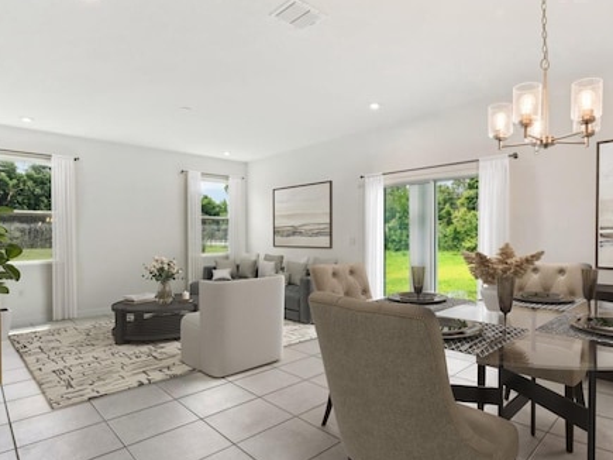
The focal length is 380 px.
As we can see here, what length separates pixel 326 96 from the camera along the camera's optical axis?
4131 mm

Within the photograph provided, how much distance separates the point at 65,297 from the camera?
589 cm

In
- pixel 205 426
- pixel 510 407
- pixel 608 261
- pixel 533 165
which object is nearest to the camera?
pixel 510 407

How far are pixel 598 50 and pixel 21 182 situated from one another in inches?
278

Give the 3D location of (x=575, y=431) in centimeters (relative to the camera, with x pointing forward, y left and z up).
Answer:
(211, -170, -127)

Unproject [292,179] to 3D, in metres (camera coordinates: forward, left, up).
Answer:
(6.75, 0.19, 0.87)

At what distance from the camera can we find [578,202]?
3242mm

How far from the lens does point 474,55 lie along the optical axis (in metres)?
3.02

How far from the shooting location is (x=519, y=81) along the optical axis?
11.2ft

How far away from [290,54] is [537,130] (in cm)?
206

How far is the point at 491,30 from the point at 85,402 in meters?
4.01

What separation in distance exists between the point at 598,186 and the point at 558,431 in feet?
7.23

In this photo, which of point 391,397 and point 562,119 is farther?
point 562,119

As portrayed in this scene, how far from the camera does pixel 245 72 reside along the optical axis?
3.63 m

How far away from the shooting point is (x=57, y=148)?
6.07 m

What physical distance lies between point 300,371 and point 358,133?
3.56m

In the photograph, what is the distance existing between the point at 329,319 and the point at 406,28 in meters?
2.38

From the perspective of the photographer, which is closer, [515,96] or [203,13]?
[515,96]

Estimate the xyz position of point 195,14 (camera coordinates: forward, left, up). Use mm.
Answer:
(2740, 722, 1447)

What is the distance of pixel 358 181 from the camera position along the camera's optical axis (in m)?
5.50

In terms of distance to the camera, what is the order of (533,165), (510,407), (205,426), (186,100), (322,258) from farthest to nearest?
(322,258), (186,100), (533,165), (205,426), (510,407)

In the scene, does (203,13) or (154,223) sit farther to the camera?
(154,223)

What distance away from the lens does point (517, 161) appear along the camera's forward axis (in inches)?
145
